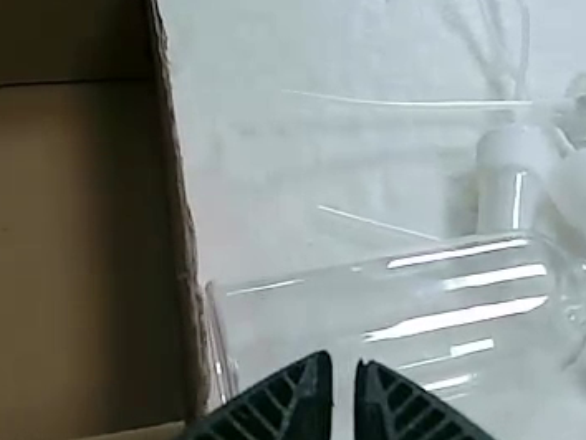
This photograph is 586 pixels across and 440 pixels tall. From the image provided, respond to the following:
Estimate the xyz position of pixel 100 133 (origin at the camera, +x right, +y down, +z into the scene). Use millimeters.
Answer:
(-60, -27, 248)

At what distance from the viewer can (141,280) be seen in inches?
8.57

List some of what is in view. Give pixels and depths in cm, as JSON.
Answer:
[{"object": "loose spray tops", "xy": [583, 176], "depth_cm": 23.6}]

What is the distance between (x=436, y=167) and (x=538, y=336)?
0.069 m

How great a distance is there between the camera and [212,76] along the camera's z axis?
0.879 feet

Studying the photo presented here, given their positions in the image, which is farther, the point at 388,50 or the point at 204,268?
the point at 388,50

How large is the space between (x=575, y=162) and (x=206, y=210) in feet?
0.393

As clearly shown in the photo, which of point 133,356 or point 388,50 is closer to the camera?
point 133,356

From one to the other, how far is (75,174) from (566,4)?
0.684 feet

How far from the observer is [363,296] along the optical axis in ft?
0.715

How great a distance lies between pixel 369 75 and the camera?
0.275 meters

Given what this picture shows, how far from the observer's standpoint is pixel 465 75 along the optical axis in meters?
0.279

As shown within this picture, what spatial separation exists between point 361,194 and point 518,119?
0.070 metres

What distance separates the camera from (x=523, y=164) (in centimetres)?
23.7

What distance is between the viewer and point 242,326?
21.0 cm

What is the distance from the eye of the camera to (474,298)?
0.717 feet

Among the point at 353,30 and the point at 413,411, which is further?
the point at 353,30

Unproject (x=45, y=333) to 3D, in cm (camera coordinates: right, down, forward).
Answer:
(-6.6, 3.1, 20.7)
